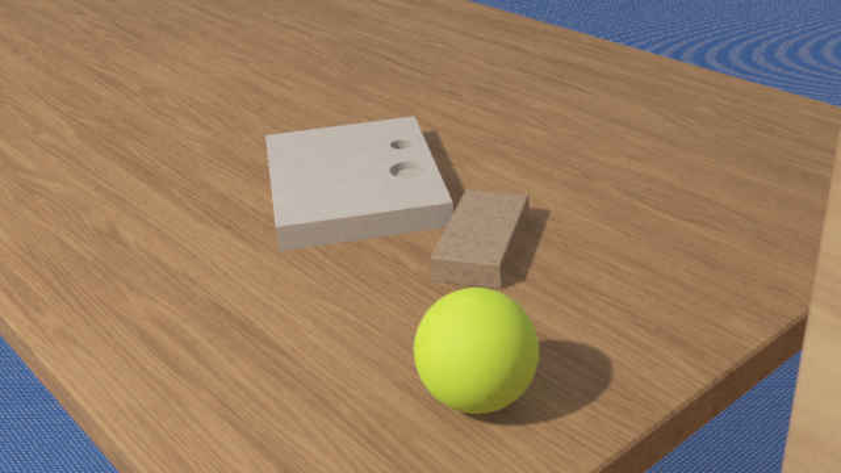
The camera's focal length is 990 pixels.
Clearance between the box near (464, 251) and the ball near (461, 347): 7.5 cm
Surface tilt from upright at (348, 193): 90 degrees
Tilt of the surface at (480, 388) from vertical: 2 degrees
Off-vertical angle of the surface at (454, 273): 0 degrees
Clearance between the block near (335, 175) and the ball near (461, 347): 15.5 cm
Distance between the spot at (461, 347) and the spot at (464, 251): 15.2 cm
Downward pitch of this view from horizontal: 31 degrees
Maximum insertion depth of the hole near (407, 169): 0.7 cm
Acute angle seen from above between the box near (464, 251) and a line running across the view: 74 degrees
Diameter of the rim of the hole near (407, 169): 2.7 cm
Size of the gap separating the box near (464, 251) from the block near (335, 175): 0.4 cm
